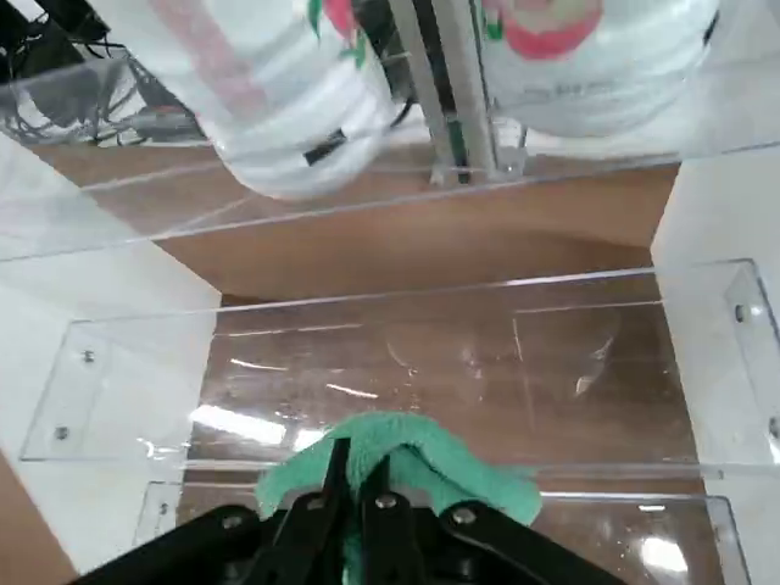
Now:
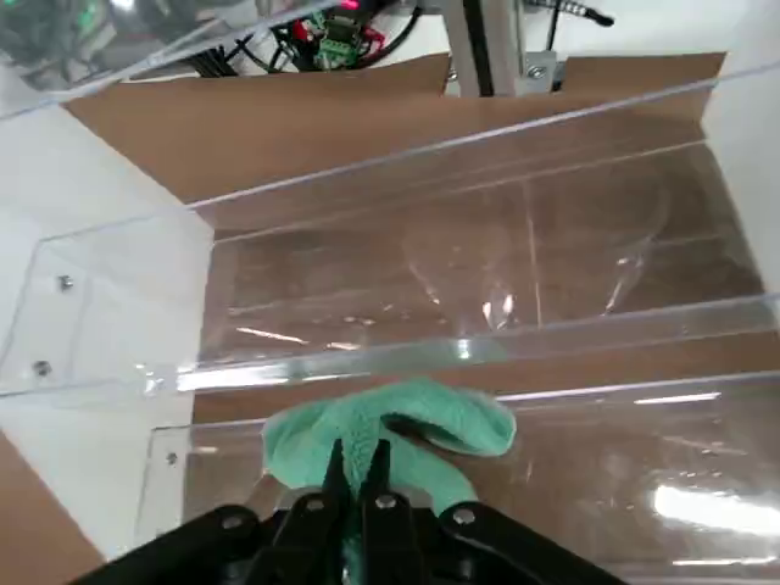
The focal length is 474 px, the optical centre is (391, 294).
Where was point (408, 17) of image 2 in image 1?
[403, 104]
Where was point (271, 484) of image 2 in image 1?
hidden
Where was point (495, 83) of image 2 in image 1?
[472, 176]
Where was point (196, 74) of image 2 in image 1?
hidden
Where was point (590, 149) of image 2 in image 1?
[552, 236]
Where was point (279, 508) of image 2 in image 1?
on the gripper
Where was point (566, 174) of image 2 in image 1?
[531, 257]
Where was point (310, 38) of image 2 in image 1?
hidden
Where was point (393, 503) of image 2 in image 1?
on the gripper
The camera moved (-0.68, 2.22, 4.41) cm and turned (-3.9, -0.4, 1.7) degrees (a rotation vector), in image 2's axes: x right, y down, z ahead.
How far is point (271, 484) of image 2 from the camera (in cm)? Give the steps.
Same point in image 1: hidden, so can't triangulate
Depth by eye ≈ 28.1 cm
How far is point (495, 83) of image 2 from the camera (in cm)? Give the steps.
Same point in image 1: (472, 176)
Lens distortion: small
Without the rotation = (472, 176) rotated by (3.9, 0.4, -1.7) degrees = (473, 138)
Shift in y = 138 - 83 = 55 px
Pixels from centre = 138 - 294 = -156 px
Depth = (focal length · move down - pixels from centre · move ahead) / shift = (474 · 2.22 - (-156) · 4.41) / 55 = (1052.28 - (-687.96)) / 55 = 1740.24 / 55 = 31.6 cm
